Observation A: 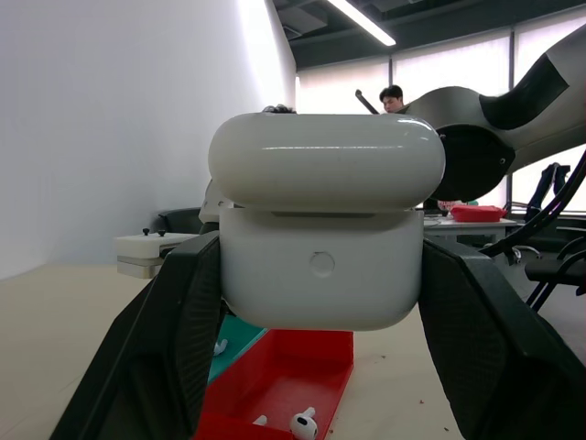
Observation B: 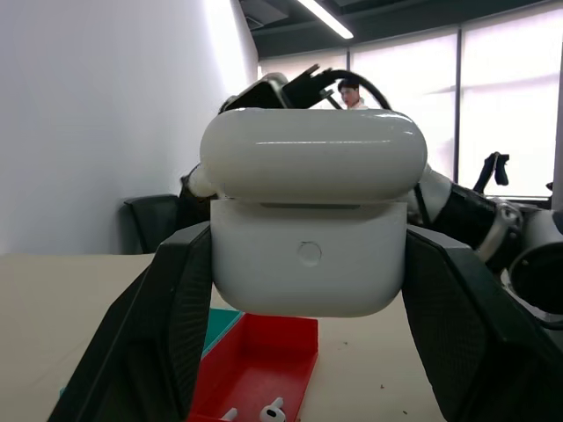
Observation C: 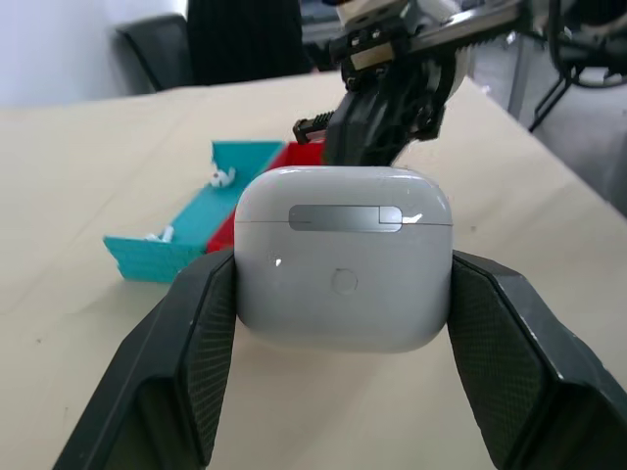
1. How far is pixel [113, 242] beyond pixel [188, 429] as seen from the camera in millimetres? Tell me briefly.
The camera's distance to pixel [113, 242] is greater than its distance to pixel [188, 429] by 199 mm.
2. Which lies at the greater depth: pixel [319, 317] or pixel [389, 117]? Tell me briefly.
Between pixel [389, 117] and pixel [319, 317], the one that lies farther from the camera is pixel [389, 117].
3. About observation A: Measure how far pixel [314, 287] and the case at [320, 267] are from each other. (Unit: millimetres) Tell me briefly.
Going straight from pixel [314, 287] to the case at [320, 267] covers 5 mm.
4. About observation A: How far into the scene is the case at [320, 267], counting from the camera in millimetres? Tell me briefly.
Seen from the camera, the case at [320, 267] lies at a depth of 87 mm.
